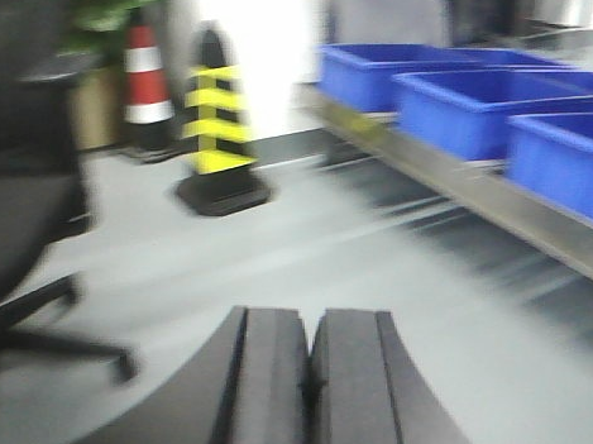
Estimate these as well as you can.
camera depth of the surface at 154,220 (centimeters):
216.5
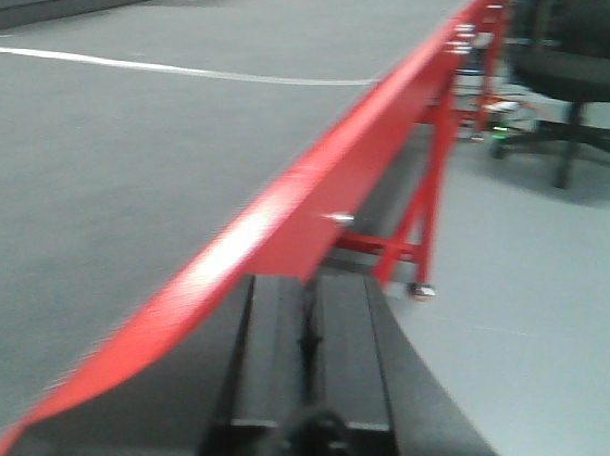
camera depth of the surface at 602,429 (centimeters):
123.5
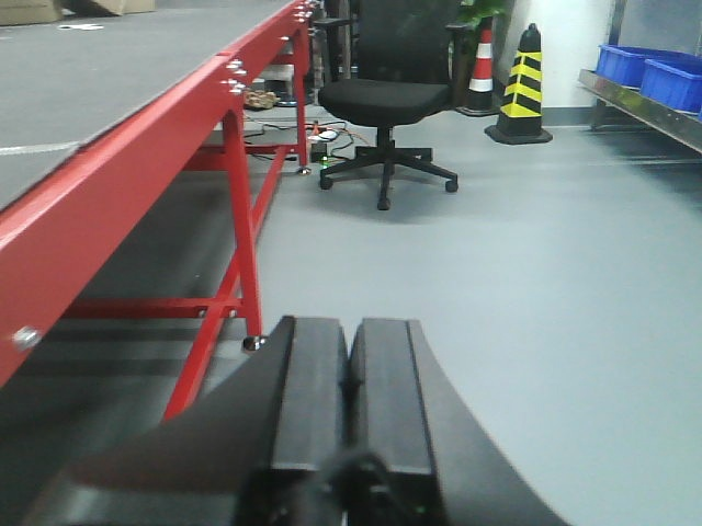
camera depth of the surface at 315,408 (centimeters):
9.1
